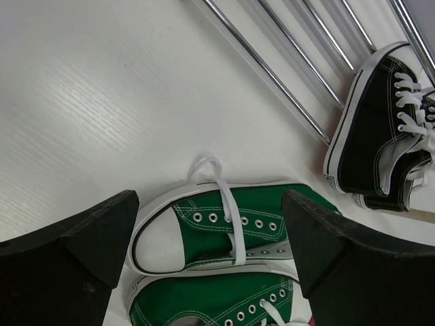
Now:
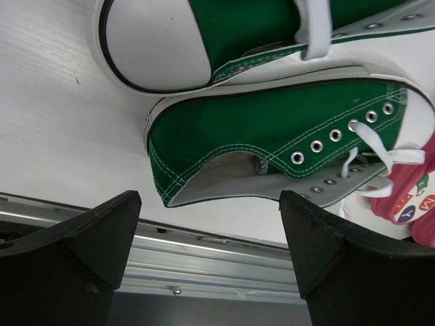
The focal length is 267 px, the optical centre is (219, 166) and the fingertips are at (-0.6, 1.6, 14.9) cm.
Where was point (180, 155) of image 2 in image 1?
[157, 315]
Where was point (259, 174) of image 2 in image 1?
out of view
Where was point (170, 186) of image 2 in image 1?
out of view
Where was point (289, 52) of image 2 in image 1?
[226, 260]
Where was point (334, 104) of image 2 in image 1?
[251, 287]
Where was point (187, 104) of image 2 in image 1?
[163, 280]
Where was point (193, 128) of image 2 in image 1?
[165, 297]
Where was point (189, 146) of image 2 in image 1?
[160, 310]
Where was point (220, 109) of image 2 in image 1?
[183, 285]
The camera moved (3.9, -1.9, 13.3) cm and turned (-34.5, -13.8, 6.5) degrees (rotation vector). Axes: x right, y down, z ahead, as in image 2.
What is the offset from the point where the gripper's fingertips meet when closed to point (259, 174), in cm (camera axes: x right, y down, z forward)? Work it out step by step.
In image 1: out of view, so can't triangulate
Depth by eye: about 22.0 cm
Right of the camera = (x - centre x) * depth / focal length = (259 - 219) * 22.0 / 267 = 3.3 cm
Down from the camera = (y - centre y) * depth / focal length = (174 - 166) * 22.0 / 267 = 0.7 cm
From the fingertips = (right, down, depth) - fingertips = (3.3, 0.7, 22.0) - (-0.6, 1.6, 14.9) = (3.9, -0.9, 7.1) cm
Between the fingers? no
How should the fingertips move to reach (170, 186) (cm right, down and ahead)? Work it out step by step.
In image 1: out of view, so can't triangulate
Depth by eye: about 15.8 cm
Right of the camera = (x - centre x) * depth / focal length = (170 - 219) * 15.8 / 267 = -2.9 cm
Down from the camera = (y - centre y) * depth / focal length = (186 - 166) * 15.8 / 267 = 1.2 cm
From the fingertips = (right, down, depth) - fingertips = (-2.9, 1.2, 15.8) - (-0.6, 1.6, 14.9) = (-2.3, -0.4, 0.9) cm
Between the fingers? maybe
